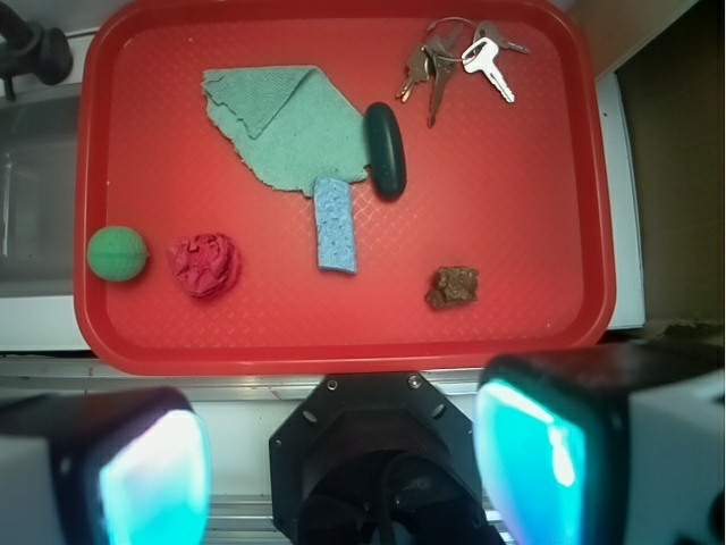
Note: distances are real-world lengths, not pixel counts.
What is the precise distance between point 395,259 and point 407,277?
18mm

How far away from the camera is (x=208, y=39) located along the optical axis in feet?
1.058

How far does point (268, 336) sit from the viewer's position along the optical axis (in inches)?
12.16

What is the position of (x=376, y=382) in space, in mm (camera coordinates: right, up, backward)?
(24, -80, -286)

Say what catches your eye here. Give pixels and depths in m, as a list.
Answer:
- green ball (119, 251): 0.283 m
- pale teal cloth (289, 131): 0.323 m
- red tray (339, 341): 0.309 m
- blue sponge (335, 224): 0.298 m
- red cloth wad (203, 265): 0.293 m
- keys (487, 63): 0.323 m

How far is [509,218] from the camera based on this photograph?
1.047 ft

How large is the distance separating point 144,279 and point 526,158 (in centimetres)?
34.6

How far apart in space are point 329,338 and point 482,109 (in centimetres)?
24.1

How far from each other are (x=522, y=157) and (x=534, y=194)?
0.035 m

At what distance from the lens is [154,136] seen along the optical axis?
31.6 centimetres

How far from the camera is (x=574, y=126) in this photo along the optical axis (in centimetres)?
32.2

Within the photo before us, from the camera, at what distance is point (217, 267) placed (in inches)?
11.47

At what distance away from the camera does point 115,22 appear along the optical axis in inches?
11.98

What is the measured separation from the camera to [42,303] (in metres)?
0.307

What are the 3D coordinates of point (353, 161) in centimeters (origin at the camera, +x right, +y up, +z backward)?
(0.7, 9.9, -31.9)
